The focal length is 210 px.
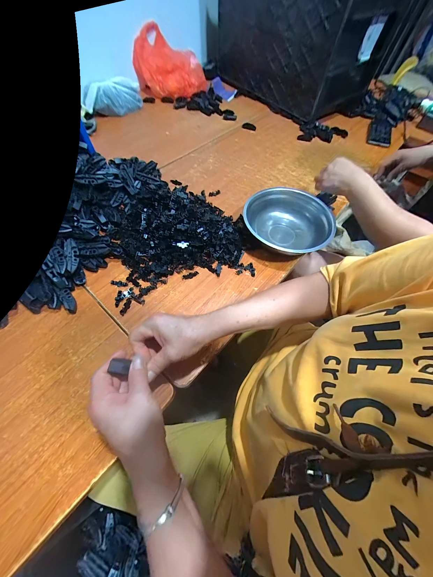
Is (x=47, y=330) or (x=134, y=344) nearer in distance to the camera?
(x=134, y=344)

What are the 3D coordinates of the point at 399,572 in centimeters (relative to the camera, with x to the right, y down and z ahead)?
(10.1, 15.7, 11.3)

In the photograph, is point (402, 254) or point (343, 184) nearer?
point (402, 254)

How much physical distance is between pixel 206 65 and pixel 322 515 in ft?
5.337

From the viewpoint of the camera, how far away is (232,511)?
319 millimetres

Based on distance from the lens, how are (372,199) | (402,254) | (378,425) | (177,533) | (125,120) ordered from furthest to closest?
1. (125,120)
2. (372,199)
3. (402,254)
4. (177,533)
5. (378,425)

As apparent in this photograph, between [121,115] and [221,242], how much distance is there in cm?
77.3

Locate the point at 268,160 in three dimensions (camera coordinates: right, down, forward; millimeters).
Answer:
(172, -428, 687)

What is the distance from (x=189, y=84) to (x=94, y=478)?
1306 millimetres

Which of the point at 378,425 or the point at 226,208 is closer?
the point at 378,425

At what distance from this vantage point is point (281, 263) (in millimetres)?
476

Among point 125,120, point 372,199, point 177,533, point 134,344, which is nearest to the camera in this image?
point 177,533

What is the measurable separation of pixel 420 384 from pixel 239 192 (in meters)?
0.576

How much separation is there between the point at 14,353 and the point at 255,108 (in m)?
1.209

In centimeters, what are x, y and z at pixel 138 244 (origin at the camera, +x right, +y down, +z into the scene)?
(-17.6, -10.0, 46.3)

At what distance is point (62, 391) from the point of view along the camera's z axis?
1.094 ft

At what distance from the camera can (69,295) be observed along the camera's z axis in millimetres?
402

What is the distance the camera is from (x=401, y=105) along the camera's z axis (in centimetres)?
89.0

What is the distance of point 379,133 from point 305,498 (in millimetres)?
1146

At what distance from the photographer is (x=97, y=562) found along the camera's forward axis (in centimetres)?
50.2

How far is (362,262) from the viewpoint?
272 mm

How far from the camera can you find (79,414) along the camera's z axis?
12.59 inches

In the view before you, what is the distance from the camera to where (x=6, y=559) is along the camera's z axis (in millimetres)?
245
